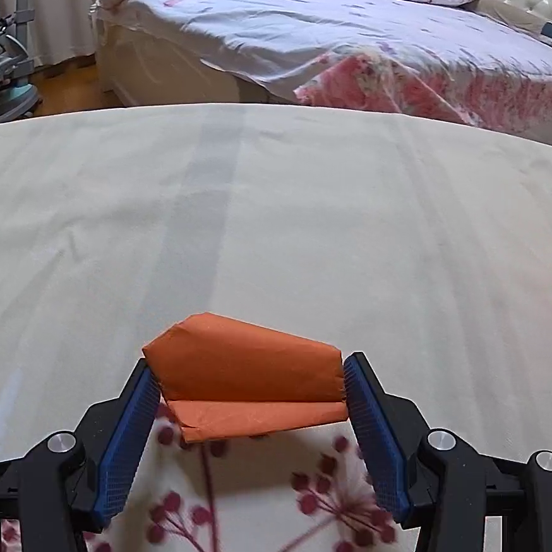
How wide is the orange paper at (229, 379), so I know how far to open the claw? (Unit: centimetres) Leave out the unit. 3
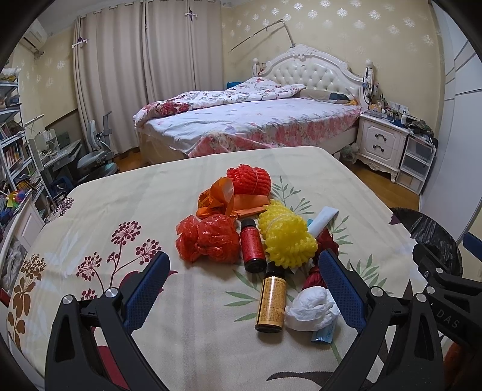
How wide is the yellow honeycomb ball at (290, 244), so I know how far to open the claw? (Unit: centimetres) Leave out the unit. 4
